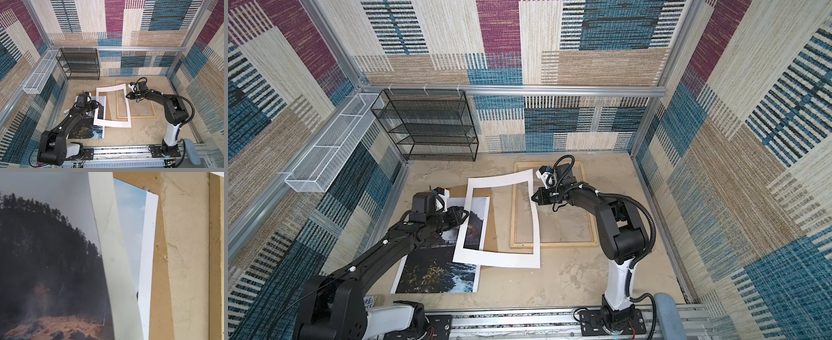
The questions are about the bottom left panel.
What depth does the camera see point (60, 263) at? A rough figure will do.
19 centimeters

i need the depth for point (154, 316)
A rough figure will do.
21 centimeters

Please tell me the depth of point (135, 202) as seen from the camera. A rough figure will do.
22 centimeters

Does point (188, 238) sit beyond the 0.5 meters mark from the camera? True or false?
false

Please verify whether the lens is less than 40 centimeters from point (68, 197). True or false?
true

